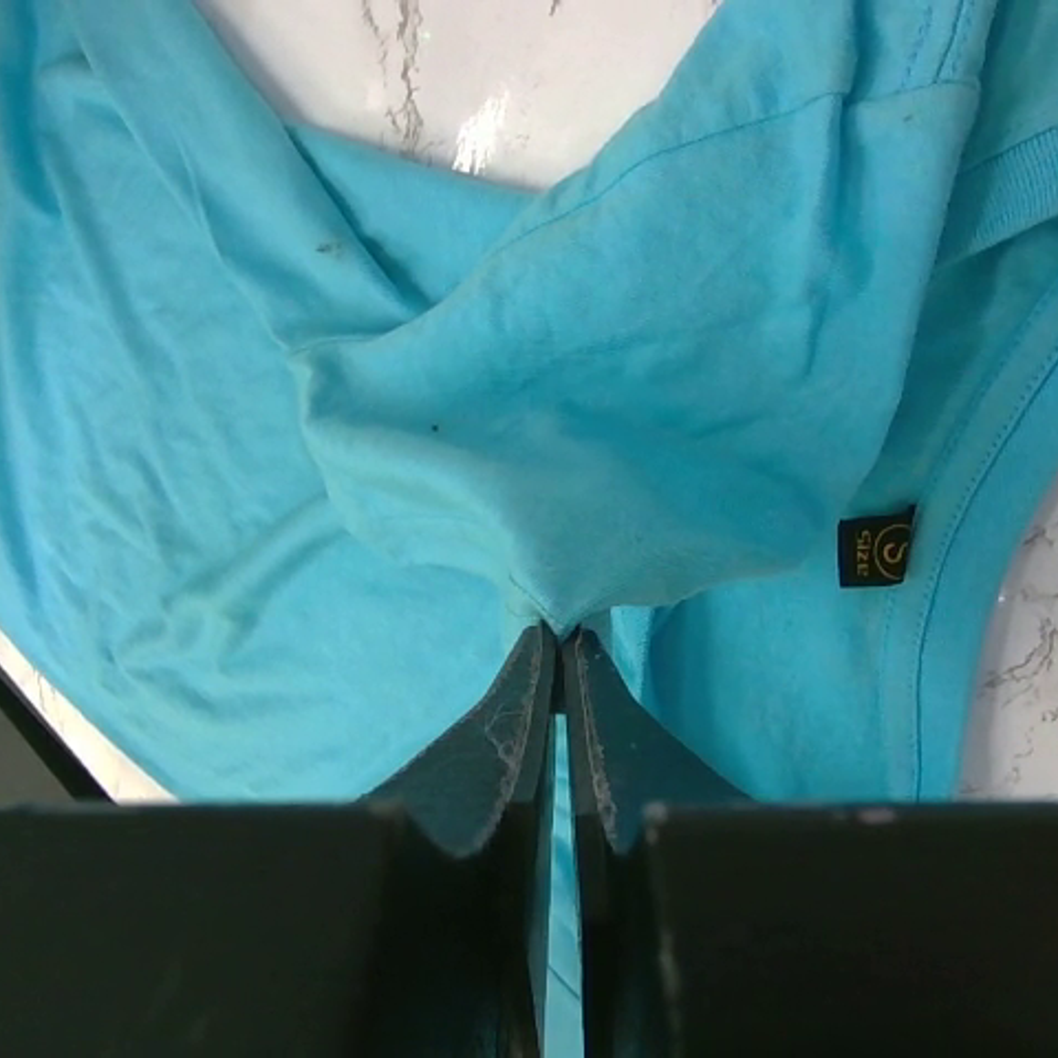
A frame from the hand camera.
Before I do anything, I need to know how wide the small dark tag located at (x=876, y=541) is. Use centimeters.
around 1.5 cm
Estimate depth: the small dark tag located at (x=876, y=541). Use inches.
around 7.6 in
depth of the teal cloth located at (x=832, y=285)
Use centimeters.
around 18.2 cm
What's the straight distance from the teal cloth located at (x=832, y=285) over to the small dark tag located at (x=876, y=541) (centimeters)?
around 5.7 cm
